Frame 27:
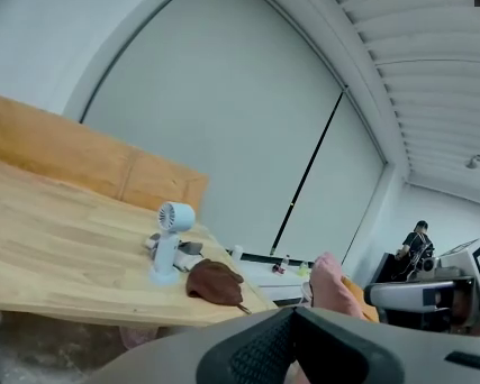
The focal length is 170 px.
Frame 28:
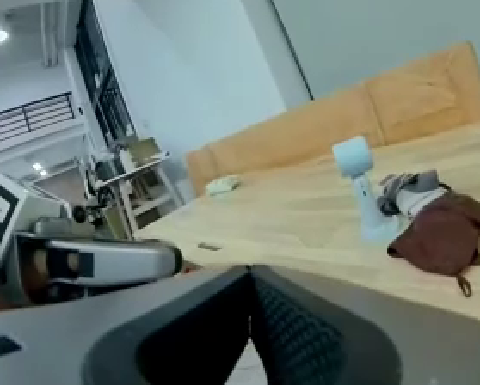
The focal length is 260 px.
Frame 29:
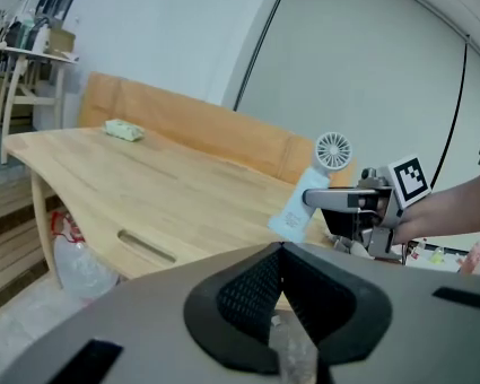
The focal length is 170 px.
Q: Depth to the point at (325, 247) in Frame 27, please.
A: roughly 77.7 inches
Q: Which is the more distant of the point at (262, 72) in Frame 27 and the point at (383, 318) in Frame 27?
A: the point at (262, 72) in Frame 27
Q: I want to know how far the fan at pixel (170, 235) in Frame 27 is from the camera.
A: roughly 14.0 inches
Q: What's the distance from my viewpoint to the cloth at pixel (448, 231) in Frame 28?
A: roughly 11.7 inches
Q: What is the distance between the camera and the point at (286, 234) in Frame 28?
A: roughly 23.8 inches
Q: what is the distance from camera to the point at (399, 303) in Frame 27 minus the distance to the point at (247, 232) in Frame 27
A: roughly -53.5 inches
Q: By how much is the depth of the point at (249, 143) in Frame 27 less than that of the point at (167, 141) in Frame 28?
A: 47.3 inches
